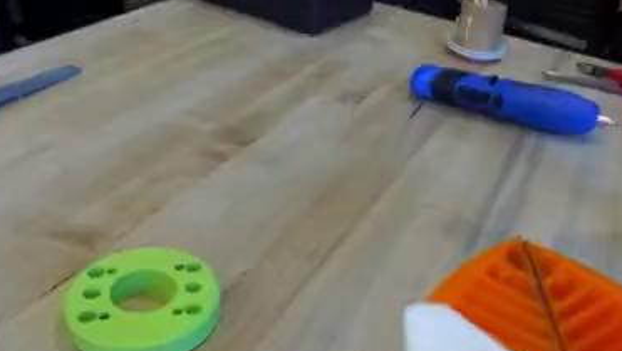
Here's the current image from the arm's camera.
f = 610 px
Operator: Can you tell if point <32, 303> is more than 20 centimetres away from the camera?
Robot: Yes.
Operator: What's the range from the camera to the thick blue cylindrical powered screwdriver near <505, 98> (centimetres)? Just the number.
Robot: 64.1
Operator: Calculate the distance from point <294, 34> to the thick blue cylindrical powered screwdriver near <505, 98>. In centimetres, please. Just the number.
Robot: 32.2
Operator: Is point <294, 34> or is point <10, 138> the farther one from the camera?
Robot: point <294, 34>
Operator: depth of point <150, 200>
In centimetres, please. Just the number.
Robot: 49.2
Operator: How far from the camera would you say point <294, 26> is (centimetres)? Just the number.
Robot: 84.8
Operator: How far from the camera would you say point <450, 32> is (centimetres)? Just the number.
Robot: 90.8
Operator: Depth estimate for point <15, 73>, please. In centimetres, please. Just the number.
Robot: 66.9
